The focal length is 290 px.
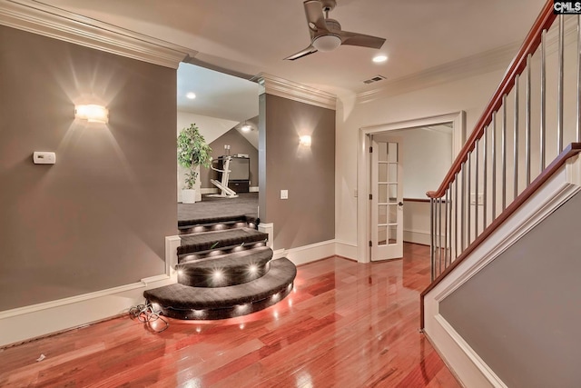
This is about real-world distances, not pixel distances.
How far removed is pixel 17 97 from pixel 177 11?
57.6 inches

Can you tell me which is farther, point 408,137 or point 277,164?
point 408,137

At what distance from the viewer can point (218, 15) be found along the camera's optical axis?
8.08 feet

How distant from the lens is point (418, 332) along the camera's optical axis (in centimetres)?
249

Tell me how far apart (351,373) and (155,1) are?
3121 millimetres

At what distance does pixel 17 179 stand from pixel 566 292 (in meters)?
3.54

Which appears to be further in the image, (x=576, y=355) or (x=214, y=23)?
(x=214, y=23)

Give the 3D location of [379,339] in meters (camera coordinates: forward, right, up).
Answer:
(2.39, 0.74, -1.20)

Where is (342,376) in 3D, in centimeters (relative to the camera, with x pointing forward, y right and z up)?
(194, 35, -123)

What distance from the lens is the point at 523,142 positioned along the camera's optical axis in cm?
299

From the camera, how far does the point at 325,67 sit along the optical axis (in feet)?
11.8

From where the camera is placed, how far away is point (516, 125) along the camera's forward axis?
4.80 ft

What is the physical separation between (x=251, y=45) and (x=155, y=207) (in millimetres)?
1962

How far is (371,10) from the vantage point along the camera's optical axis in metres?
2.40

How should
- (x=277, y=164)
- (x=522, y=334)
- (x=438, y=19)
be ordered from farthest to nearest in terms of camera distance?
(x=277, y=164) → (x=438, y=19) → (x=522, y=334)

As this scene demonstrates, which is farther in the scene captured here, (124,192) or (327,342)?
(124,192)

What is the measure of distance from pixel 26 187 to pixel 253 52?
8.01 ft

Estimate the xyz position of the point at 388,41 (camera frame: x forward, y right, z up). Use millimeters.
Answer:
(2920, 988, 1544)

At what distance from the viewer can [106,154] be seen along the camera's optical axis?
2.73 metres

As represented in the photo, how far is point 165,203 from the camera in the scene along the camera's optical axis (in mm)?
3104

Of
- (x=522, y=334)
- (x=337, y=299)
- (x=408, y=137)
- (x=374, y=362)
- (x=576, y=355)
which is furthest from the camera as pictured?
(x=408, y=137)

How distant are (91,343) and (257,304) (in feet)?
4.63

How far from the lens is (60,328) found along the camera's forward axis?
2504mm
